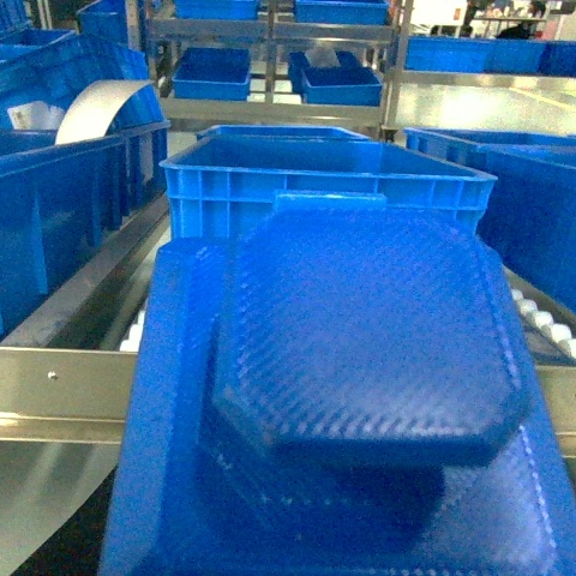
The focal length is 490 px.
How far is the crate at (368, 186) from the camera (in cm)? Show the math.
Physical size ≈ 30.3 cm
Endpoints: (168, 186), (491, 186)
Size in the image = 491 − 168 = 323 px
Distance from the camera = focal length × physical size / size in the image = 490 × 30.3 / 323 = 46.0 cm
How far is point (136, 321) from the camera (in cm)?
56.5
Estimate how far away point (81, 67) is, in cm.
81.2
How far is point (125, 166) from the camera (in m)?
0.856
